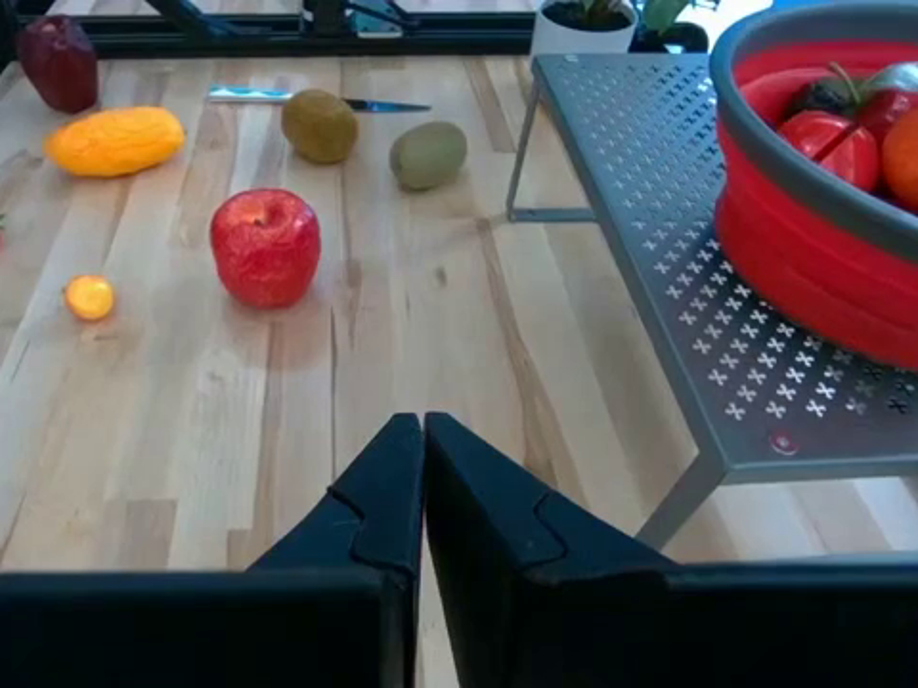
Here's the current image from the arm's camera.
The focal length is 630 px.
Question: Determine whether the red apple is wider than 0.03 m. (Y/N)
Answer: Y

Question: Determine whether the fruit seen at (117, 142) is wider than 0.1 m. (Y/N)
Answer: N

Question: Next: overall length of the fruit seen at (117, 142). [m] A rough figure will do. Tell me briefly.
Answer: It measures roughly 0.11 m.

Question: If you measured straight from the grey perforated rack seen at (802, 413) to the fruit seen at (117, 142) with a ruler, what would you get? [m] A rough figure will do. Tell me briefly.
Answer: I'd say 0.52 m.

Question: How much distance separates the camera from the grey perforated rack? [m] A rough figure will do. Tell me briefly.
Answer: 0.23 m from the camera.

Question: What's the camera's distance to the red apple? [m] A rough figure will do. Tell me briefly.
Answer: About 0.41 m.

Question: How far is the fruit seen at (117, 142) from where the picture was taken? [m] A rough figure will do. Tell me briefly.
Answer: Around 0.53 m.

